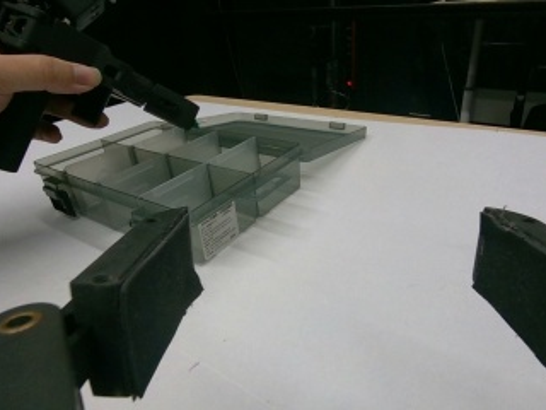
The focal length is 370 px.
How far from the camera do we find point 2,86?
23.7 centimetres

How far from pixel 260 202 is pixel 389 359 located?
0.494ft

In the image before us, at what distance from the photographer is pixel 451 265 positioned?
22.1cm

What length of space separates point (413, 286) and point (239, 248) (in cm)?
11.8

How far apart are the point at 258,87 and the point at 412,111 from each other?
765mm

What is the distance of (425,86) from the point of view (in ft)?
5.556

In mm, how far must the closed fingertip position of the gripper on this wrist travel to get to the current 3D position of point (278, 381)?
94

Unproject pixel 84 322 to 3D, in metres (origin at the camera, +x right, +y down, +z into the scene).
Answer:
(-0.033, 0.020, 0.067)

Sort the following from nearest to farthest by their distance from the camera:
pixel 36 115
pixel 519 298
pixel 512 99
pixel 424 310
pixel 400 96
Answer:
pixel 519 298 → pixel 424 310 → pixel 36 115 → pixel 512 99 → pixel 400 96

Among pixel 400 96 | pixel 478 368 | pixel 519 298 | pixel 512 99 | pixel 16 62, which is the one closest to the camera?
pixel 519 298

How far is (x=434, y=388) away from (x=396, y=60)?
71.79 inches

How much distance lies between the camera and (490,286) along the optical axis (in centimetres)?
8.8

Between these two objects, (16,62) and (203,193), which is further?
(203,193)

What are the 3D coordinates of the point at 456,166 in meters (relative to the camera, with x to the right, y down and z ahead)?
(0.174, -0.036, 0.337)

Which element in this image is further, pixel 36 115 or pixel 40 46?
pixel 36 115

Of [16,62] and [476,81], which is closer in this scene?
[16,62]

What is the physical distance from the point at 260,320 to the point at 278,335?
0.61 inches

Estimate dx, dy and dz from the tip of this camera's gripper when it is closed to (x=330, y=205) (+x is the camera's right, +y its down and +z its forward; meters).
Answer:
(0.029, -0.008, 0.188)

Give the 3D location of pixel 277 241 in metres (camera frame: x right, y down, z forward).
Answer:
(0.004, 0.026, 0.264)

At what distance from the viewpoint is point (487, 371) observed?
0.158 m

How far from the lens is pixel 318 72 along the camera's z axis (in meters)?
1.884

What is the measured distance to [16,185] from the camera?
1.293 feet

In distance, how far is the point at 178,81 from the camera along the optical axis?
1354 millimetres

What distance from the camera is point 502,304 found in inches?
3.29

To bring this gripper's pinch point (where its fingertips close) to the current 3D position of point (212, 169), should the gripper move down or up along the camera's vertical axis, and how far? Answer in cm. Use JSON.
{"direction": "up", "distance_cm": 3.6}

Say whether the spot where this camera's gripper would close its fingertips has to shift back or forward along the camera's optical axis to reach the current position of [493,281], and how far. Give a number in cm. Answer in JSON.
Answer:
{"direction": "back", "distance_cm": 2.5}

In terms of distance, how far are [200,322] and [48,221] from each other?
0.637 feet
